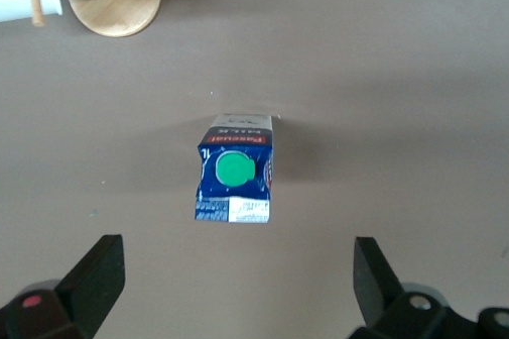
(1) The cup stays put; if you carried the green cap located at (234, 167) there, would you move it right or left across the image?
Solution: left
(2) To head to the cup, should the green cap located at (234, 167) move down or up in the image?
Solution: up
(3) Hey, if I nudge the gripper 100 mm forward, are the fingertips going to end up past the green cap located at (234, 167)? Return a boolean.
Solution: False
